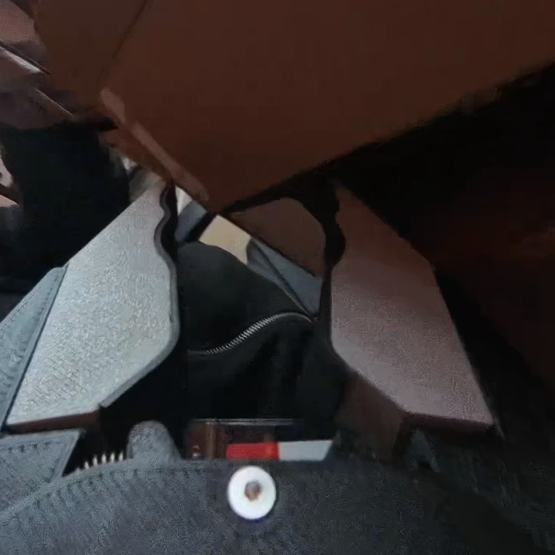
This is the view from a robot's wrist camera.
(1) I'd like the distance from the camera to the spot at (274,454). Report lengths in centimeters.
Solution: 22.2 centimeters.
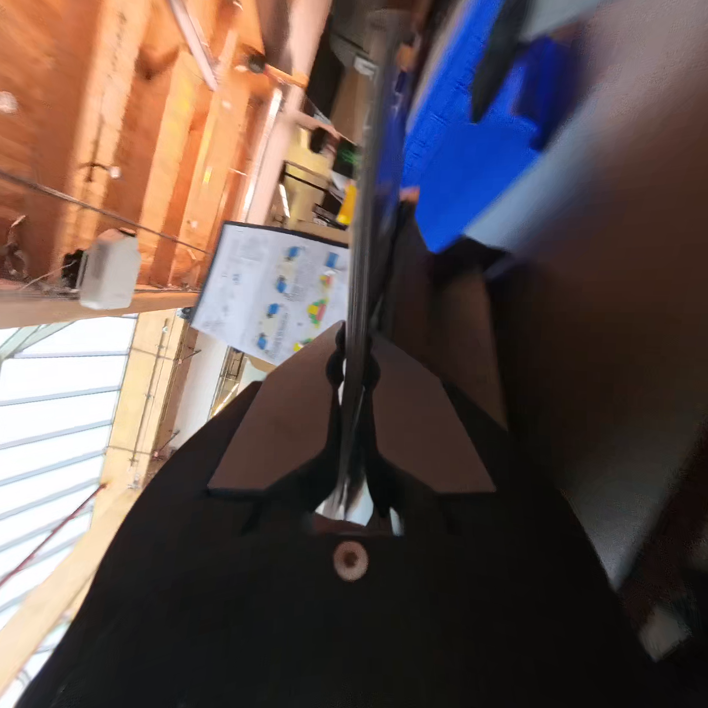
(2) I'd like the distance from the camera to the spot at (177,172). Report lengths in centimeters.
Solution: 495.1 centimeters.
